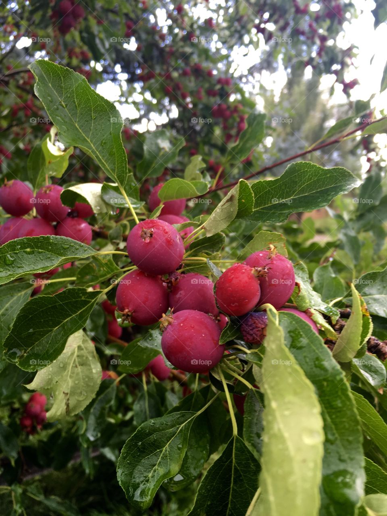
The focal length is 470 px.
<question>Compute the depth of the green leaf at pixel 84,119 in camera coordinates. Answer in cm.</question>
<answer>Around 21.5 centimetres.</answer>
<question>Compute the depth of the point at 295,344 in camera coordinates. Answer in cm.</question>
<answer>Around 14.9 centimetres.</answer>
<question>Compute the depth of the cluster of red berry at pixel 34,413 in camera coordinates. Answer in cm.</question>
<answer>Around 46.6 centimetres.</answer>
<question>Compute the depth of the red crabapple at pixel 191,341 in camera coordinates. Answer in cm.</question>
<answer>Around 17.7 centimetres.</answer>
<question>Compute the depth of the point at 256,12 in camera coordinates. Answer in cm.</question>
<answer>Around 57.5 centimetres.</answer>
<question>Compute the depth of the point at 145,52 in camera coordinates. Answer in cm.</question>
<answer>Around 56.8 centimetres.</answer>
